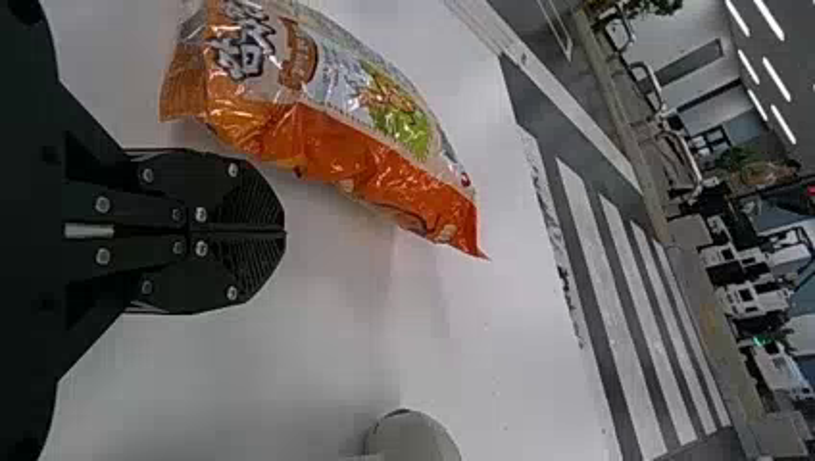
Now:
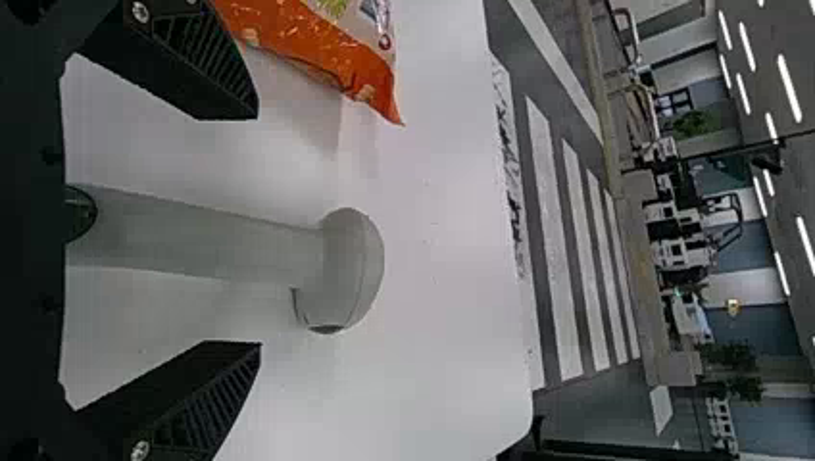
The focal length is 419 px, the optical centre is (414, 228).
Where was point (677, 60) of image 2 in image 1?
[703, 101]
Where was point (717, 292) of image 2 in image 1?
[806, 338]
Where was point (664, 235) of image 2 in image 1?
[728, 280]
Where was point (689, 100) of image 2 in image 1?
[725, 138]
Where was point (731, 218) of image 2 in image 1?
[801, 253]
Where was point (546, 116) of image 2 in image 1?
[579, 174]
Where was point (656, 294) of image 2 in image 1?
[733, 347]
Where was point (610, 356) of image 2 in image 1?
[695, 426]
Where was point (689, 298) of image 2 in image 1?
[773, 348]
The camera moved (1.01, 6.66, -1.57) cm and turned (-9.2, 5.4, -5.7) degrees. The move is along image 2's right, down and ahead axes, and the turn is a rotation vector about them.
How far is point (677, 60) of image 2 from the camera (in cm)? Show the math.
Same point in image 1: (703, 101)
Lens distortion: small
Without the rotation = (703, 101) rotated by (9.2, -5.4, 5.7) degrees = (676, 62)
Parallax in y = 62 - 60 = 2 px, too small to triangulate
Estimated depth ≈ 1366.6 cm
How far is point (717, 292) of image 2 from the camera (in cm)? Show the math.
Same point in image 1: (806, 338)
Lens distortion: small
Without the rotation = (806, 338) rotated by (9.2, -5.4, 5.7) degrees = (719, 295)
Parallax in y = 295 - 292 = 3 px, too small to triangulate
Estimated depth ≈ 1268.6 cm
